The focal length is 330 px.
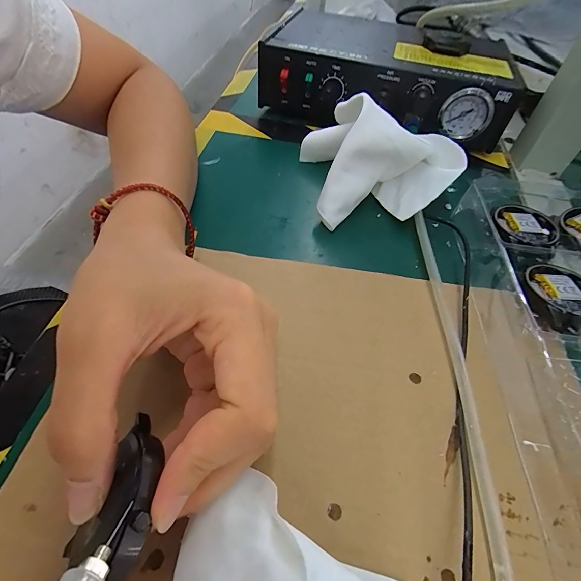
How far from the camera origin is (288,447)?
5.86 inches

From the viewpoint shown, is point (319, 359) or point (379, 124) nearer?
point (319, 359)

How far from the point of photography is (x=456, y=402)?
6.47 inches

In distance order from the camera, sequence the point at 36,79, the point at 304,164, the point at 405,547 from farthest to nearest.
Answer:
the point at 304,164
the point at 36,79
the point at 405,547

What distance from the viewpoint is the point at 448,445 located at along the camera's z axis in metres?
0.154

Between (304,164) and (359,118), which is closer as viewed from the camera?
(359,118)

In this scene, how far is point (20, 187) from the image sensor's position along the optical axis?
1165 millimetres

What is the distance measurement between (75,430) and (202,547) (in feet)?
0.184

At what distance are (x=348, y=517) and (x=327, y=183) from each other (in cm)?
19.3

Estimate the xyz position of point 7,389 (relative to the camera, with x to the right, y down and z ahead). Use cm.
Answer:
(-13.7, 4.8, 16.0)

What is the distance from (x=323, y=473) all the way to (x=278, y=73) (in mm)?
333

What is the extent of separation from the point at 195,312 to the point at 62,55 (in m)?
0.213

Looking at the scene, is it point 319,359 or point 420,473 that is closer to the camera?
point 420,473

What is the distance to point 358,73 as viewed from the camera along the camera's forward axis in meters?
0.303

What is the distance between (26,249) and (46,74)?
4.045 feet

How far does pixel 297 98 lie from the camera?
0.327 metres

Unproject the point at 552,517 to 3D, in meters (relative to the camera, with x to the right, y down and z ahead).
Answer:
(0.110, 0.096, 0.139)

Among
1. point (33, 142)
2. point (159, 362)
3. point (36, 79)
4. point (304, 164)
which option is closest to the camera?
point (159, 362)

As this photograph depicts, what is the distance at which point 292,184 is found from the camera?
11.07 inches

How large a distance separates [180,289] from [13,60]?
0.632 feet

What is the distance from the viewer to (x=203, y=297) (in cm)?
11.5

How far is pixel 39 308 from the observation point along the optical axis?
0.335 meters

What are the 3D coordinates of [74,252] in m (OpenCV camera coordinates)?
(-0.823, -0.145, 1.260)
